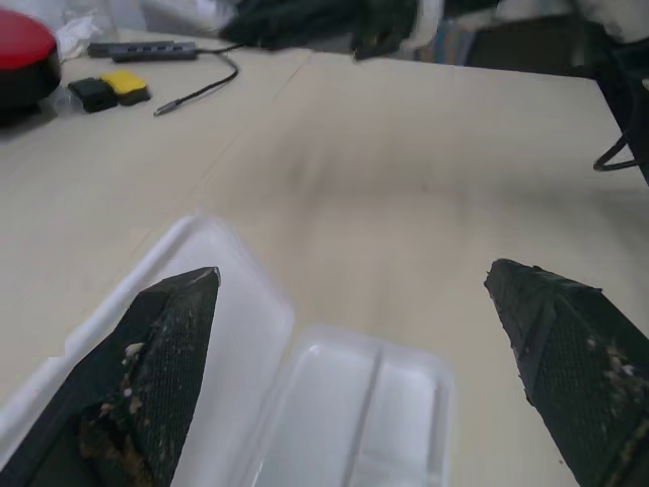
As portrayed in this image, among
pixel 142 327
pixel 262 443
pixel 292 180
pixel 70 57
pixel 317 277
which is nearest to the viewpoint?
pixel 142 327

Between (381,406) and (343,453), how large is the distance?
0.031 m

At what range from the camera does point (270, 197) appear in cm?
34.7

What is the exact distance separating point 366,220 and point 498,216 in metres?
0.109

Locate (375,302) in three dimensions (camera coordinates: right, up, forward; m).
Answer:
(0.033, -0.037, 0.265)

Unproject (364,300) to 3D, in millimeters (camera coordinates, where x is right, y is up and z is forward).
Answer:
(26, -36, 266)

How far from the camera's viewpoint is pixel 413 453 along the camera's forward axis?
0.196 metres

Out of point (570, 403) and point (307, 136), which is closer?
point (570, 403)

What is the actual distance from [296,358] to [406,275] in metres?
0.100

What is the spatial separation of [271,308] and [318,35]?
153 millimetres

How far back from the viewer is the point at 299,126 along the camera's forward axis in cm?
44.5

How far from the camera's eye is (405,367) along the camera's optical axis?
9.00 inches

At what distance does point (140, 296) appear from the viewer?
0.077m

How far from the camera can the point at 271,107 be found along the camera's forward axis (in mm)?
482

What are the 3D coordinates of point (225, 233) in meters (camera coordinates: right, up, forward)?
(-0.048, 0.006, 0.194)

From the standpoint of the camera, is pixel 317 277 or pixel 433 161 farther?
pixel 433 161

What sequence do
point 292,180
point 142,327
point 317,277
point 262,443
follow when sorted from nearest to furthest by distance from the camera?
point 142,327
point 262,443
point 317,277
point 292,180

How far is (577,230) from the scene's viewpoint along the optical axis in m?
0.318

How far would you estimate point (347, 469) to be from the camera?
0.189m

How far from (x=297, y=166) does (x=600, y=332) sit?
339 mm

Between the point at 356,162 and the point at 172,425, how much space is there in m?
0.341

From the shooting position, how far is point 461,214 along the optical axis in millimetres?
329
